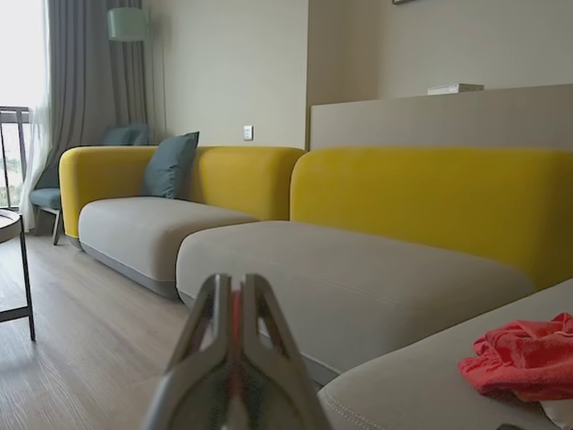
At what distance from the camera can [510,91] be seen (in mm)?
1617

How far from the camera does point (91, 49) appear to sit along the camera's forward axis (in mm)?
3245

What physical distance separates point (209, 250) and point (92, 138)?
2189 mm

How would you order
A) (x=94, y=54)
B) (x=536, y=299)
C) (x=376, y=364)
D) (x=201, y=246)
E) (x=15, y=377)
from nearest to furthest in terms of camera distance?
(x=376, y=364) < (x=536, y=299) < (x=15, y=377) < (x=201, y=246) < (x=94, y=54)

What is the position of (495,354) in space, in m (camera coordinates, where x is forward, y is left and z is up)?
(0.614, -0.263, -0.178)

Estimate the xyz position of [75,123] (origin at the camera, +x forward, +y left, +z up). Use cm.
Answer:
(323.8, 148.5, 64.6)

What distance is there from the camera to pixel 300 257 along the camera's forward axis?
4.389 ft

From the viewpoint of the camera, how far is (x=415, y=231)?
158.7cm

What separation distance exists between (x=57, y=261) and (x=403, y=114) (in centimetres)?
188.6

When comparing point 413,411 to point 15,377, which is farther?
point 15,377

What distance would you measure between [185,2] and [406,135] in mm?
1917

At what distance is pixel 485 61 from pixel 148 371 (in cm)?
169.8

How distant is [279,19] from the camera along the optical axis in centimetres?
243.7

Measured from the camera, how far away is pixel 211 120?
9.927ft

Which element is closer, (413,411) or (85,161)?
(413,411)

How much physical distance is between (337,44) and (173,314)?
1.555 meters

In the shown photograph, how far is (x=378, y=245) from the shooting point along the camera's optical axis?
1396mm

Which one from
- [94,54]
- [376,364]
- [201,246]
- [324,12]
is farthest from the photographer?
[94,54]

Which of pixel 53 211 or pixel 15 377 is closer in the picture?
pixel 15 377

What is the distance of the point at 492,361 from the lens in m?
0.609

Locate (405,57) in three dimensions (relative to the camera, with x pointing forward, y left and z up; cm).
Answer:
(221.1, -53.3, 71.5)

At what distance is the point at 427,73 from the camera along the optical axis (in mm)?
2140

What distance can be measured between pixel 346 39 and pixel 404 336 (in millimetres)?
1840
